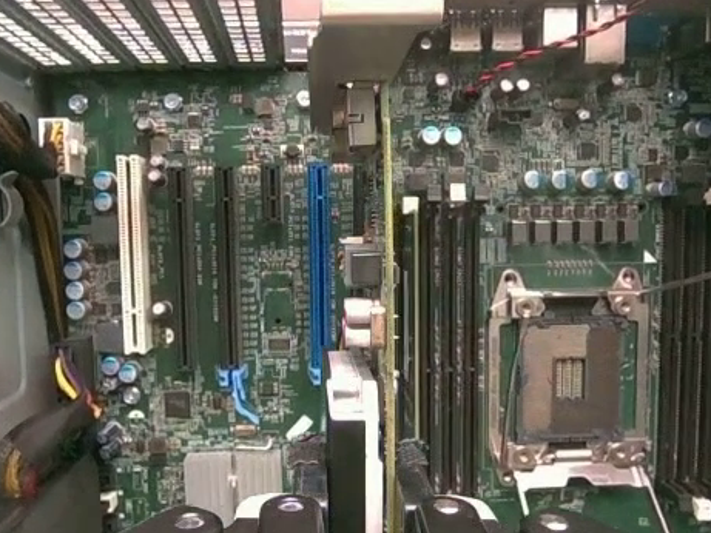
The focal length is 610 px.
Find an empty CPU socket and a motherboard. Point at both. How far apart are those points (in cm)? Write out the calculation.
Empty CPU socket: at (571, 381), depth ≈ 28.4 cm
Motherboard: at (213, 410), depth ≈ 28.0 cm
Gap in the image plane ≈ 16.8 cm
Depth gap = 28.4 − 28.0 = 0.4 cm
Distance = √(gap in the image plane² + depth gap²) = √(16.8² + 0.4²) = 16.8 cm
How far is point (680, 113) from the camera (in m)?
0.277
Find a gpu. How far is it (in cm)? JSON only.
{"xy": [353, 502], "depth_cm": 12.5}
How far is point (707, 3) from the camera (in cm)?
24.6
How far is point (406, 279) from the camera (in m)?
0.274
